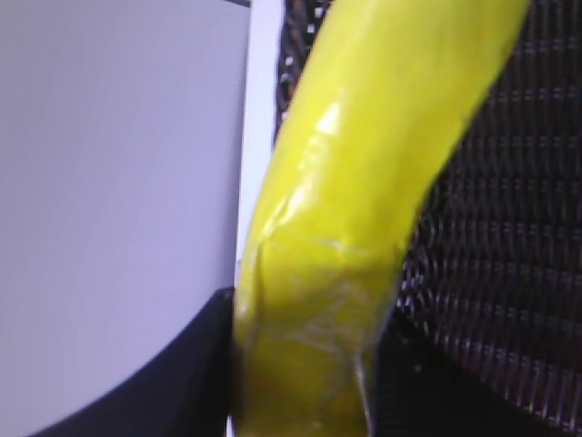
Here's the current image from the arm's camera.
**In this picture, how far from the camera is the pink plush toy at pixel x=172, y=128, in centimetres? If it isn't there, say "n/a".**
n/a

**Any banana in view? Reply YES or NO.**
YES

